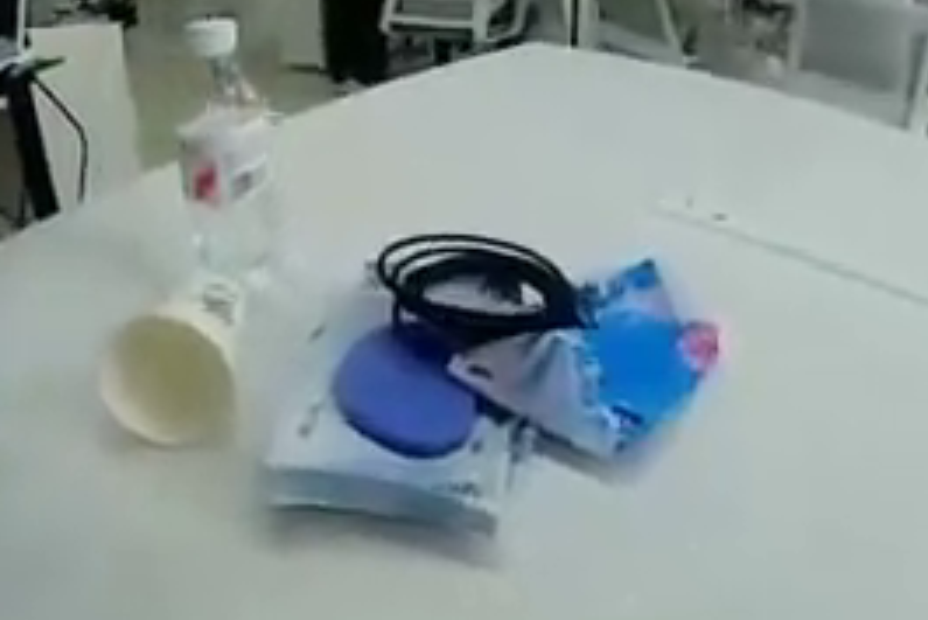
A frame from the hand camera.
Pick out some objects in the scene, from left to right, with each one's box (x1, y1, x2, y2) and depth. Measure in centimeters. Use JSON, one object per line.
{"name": "beige paper cup", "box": [102, 273, 245, 448], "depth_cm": 34.1}
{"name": "clear plastic bottle", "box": [179, 18, 280, 280], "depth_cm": 42.3}
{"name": "purple round lid", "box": [333, 329, 476, 459], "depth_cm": 36.9}
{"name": "black coiled cable", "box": [375, 235, 588, 350], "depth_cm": 44.4}
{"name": "blue plastic packet", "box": [448, 259, 721, 459], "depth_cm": 36.2}

